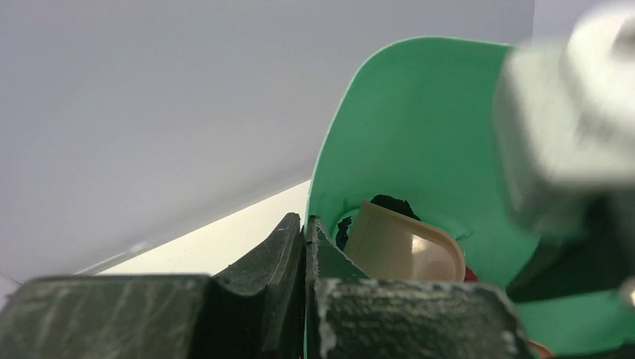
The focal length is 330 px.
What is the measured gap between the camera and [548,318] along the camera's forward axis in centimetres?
24.8

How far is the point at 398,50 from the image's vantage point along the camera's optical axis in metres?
0.181

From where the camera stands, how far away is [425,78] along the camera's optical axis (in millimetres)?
205

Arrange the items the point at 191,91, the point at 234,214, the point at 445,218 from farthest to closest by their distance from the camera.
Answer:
the point at 234,214, the point at 191,91, the point at 445,218

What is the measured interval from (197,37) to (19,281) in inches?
26.07

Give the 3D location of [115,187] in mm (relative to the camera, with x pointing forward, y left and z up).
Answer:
(624, 388, -7)

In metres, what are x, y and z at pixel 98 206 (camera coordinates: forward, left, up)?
(0.637, 0.432, -0.045)

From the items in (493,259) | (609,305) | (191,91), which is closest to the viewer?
(609,305)

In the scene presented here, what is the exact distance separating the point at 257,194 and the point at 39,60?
0.420 meters

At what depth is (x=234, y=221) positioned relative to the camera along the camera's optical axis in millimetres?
660

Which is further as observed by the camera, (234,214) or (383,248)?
(234,214)

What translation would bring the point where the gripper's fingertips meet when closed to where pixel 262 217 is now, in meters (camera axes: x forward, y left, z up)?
(0.490, 0.100, -0.049)

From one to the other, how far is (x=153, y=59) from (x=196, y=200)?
29.3 centimetres

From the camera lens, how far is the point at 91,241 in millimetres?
682

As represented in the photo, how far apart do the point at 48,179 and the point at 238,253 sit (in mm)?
370

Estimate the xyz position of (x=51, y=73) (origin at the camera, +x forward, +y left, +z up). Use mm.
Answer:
(486, 402, 167)

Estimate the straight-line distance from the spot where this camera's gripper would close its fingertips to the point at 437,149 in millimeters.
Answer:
172

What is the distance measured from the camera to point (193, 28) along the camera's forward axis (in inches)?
19.69

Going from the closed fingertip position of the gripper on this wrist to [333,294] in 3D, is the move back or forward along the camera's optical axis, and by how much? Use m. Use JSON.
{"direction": "back", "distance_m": 0.117}

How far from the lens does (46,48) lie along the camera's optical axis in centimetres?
46.6

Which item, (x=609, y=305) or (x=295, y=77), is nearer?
(x=609, y=305)

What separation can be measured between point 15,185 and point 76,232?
137mm

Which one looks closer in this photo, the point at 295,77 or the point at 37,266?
the point at 295,77

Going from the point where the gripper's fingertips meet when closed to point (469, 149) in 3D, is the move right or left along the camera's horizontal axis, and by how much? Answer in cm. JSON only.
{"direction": "right", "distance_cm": 13.1}

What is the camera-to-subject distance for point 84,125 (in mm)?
542

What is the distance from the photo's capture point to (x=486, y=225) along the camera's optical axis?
310 mm

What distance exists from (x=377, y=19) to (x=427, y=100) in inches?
16.16
